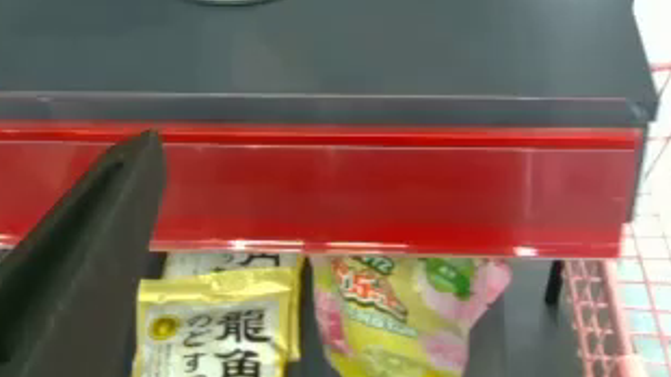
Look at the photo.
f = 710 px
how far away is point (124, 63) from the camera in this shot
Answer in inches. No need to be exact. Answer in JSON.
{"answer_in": 8}
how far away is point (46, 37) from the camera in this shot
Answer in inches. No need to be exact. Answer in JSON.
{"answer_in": 8}
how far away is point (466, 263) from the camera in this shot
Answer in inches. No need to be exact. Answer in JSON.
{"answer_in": 17}
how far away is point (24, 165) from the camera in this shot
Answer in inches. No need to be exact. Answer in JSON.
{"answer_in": 8}
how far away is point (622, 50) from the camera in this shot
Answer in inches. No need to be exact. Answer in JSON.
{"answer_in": 7}
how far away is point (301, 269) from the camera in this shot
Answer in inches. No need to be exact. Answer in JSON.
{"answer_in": 25}
